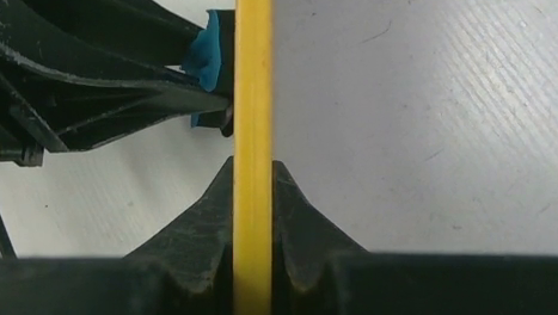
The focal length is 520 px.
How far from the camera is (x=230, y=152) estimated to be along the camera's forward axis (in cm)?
30.3

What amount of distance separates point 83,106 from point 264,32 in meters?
0.16

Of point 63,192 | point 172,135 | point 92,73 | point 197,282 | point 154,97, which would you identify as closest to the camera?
point 197,282

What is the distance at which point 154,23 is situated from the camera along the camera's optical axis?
0.23m

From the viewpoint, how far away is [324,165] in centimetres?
28.1

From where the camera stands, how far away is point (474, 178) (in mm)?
252

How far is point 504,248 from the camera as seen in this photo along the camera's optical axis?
247mm

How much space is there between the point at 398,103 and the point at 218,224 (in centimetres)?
18.8

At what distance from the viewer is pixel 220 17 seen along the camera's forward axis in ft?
0.72

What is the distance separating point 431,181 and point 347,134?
0.160 feet

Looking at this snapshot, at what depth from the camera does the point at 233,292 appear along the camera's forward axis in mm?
81

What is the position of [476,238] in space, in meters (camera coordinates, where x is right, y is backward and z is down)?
(0.093, -0.252, 0.038)

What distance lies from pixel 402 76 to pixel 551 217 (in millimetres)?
94

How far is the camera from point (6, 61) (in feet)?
0.55

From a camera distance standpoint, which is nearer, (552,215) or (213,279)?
(213,279)

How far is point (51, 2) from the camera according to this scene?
203 mm

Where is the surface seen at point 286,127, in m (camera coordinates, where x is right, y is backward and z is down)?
(0.004, -0.288, -0.017)

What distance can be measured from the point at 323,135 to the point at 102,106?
117 millimetres

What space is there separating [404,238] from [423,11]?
0.12 meters

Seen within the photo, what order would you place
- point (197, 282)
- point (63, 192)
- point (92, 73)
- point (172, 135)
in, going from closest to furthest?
point (197, 282) < point (92, 73) < point (172, 135) < point (63, 192)

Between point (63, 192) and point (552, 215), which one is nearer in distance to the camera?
point (552, 215)

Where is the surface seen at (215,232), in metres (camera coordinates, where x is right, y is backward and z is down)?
(-0.011, -0.093, 0.013)
